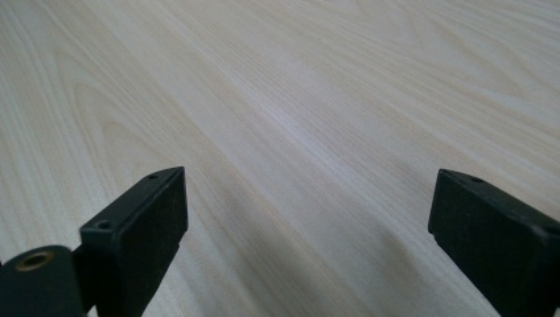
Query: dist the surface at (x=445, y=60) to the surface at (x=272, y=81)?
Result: 9.8 centimeters
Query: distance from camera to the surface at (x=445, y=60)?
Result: 16.1 centimeters
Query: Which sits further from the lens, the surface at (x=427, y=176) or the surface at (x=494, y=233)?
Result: the surface at (x=427, y=176)
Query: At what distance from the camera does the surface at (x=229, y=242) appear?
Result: 12.3 centimeters
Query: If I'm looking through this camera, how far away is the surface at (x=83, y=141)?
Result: 15.6 centimeters
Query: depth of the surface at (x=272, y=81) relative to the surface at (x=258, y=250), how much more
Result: 4.4 centimeters
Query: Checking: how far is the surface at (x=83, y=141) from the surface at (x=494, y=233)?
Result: 18.3 centimeters
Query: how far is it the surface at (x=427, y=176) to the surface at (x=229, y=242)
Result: 9.3 centimeters
